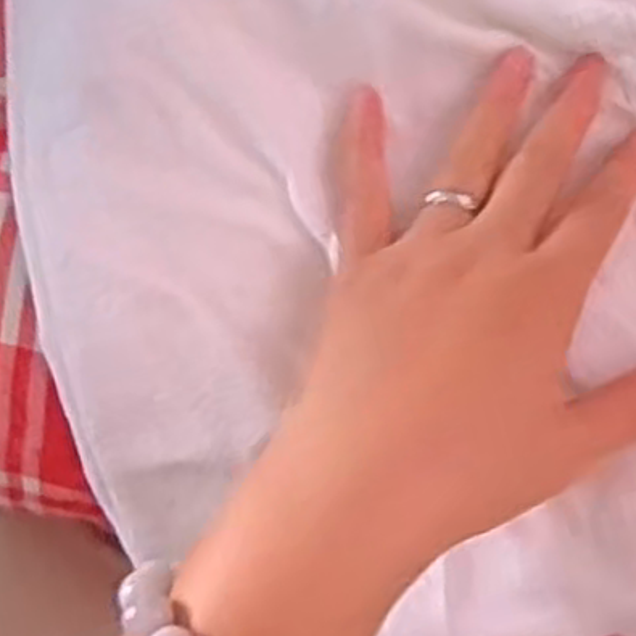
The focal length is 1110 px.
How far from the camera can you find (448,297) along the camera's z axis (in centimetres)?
33.0

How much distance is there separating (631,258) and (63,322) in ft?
0.64

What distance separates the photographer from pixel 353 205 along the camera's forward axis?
0.37 m

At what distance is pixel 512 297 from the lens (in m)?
0.33

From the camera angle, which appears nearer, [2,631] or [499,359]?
[499,359]

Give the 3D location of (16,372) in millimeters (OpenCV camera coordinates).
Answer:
(-107, 19, 407)

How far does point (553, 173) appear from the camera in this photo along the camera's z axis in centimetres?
35.4

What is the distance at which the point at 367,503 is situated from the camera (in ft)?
0.98

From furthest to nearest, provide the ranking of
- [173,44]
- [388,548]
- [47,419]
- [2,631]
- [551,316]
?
[2,631] > [47,419] > [173,44] > [551,316] > [388,548]

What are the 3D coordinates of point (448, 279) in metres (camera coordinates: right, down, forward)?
(0.040, -0.012, 0.335)

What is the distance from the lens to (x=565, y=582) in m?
0.35

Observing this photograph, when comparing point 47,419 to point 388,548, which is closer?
point 388,548

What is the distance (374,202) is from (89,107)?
102mm

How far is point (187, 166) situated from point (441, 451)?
0.442 feet

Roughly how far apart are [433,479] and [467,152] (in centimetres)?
12.3

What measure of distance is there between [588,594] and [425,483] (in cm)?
8.4

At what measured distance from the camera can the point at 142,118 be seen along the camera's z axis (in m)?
0.37

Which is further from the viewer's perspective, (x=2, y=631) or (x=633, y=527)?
(x=2, y=631)

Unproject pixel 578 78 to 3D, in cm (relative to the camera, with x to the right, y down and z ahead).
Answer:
(9.2, -8.5, 38.1)

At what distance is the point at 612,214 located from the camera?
0.35 m

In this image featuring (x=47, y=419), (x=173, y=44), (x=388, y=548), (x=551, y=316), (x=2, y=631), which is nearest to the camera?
(x=388, y=548)

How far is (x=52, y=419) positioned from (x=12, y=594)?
3.76 inches

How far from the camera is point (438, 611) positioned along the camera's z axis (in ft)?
1.20
